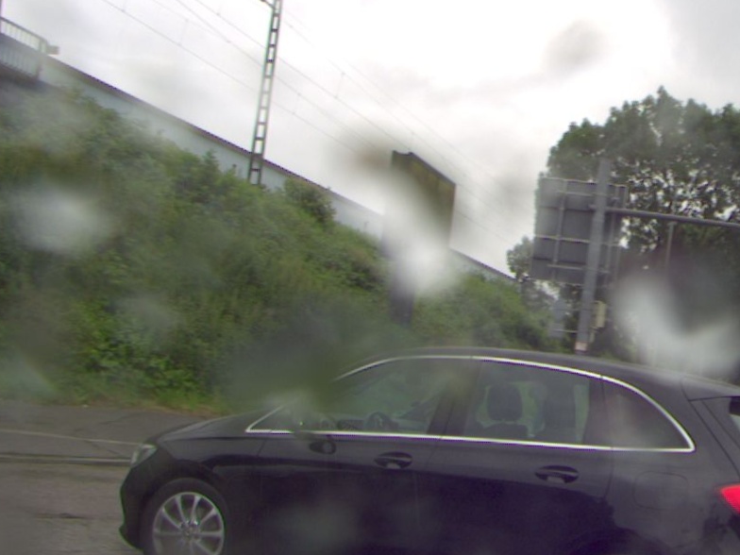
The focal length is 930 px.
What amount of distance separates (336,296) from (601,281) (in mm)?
6254

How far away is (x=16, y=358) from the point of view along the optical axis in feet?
55.0

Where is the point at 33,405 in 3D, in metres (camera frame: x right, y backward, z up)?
(-4.86, -15.02, -1.88)

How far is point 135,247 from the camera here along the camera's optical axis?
20297 mm

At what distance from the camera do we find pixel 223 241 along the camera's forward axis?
21288mm

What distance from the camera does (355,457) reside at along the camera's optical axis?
16.4 ft

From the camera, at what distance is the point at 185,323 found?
18.3 metres

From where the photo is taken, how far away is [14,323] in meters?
17.5

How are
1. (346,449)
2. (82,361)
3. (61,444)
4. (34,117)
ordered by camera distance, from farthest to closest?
(34,117) > (82,361) > (61,444) > (346,449)

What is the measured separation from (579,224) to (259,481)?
17615 millimetres

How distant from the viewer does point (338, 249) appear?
28.7 meters

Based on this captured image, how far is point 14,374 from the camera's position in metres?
16.0

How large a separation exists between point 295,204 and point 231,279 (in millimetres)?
12911

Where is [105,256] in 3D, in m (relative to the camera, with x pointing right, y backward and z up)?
(-4.99, -19.80, 0.32)

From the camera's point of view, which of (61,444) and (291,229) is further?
(291,229)

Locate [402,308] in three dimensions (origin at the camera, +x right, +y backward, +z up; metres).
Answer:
(0.98, -26.70, -0.85)

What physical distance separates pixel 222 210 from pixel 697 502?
69.1ft

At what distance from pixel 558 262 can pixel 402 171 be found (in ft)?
18.8

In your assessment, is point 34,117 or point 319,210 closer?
point 34,117

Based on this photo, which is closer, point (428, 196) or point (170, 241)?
point (170, 241)

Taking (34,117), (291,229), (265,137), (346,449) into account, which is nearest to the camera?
(346,449)

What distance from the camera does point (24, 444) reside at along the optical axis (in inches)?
469

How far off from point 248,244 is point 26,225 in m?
4.62
